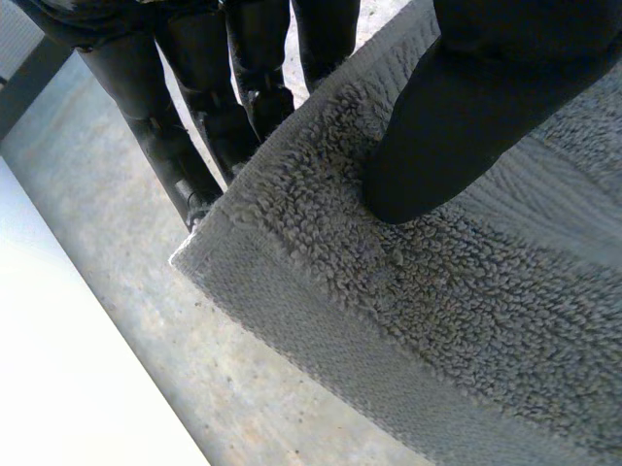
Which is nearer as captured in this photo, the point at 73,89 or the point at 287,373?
the point at 287,373

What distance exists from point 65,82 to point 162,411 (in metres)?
0.922

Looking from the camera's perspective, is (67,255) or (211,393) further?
(67,255)

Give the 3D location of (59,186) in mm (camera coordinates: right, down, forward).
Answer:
(-591, -116, 887)

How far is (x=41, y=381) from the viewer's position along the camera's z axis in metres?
0.506

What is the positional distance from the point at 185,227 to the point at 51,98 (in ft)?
2.153

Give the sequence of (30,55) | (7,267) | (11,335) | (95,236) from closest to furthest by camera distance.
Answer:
(11,335) → (7,267) → (95,236) → (30,55)

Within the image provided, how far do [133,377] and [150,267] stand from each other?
7.90 inches

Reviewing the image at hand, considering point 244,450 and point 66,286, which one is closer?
point 244,450

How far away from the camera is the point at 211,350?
624 mm

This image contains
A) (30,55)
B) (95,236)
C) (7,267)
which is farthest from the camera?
(30,55)

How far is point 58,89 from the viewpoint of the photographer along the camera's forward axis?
40.23 inches

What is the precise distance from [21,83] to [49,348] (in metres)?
0.797

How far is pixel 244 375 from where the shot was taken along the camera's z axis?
591mm

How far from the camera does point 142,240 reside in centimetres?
75.0

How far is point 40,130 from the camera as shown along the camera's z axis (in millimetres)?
988

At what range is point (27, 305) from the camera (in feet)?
2.005

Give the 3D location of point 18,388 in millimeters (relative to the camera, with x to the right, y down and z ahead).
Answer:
(-369, 193, 477)

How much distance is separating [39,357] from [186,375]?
0.209 m

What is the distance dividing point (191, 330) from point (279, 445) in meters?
0.236

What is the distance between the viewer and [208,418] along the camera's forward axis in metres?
0.590

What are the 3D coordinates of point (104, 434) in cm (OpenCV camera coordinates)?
(-27.3, 26.1, 49.7)

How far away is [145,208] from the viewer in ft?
2.532
